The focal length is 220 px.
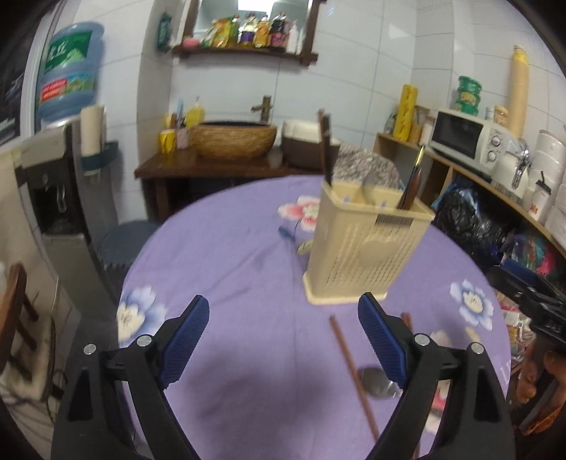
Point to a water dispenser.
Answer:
(60, 184)

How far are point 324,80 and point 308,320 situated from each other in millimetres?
1243

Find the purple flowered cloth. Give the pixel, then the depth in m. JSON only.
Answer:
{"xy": [248, 283], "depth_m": 0.303}

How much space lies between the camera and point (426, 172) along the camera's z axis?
1022 millimetres

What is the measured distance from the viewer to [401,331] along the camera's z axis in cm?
7.3

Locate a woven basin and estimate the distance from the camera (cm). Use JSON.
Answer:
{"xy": [234, 140], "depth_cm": 72.3}

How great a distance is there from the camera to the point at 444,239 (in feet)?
1.64

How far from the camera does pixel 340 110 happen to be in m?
1.10

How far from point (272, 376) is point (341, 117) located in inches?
51.90

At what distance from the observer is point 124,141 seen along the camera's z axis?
632mm

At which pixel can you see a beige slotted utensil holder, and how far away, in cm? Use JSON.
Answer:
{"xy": [364, 244], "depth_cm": 23.3}

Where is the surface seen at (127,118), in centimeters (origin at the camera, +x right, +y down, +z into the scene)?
(-60.7, -46.5, 58.5)

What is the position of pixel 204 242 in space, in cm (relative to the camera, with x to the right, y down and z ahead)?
(-13.9, 0.8, 36.2)

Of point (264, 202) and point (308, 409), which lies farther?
point (264, 202)

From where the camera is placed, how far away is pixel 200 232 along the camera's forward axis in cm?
38.3

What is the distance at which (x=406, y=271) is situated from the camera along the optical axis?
0.37 m

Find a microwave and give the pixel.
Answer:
[467,136]

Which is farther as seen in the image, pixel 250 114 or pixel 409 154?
pixel 409 154

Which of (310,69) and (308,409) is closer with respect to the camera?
(308,409)

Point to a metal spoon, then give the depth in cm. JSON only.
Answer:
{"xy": [379, 382], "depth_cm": 19.2}

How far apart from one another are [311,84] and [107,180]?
1132 mm

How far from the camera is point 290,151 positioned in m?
0.77

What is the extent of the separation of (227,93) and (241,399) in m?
1.23
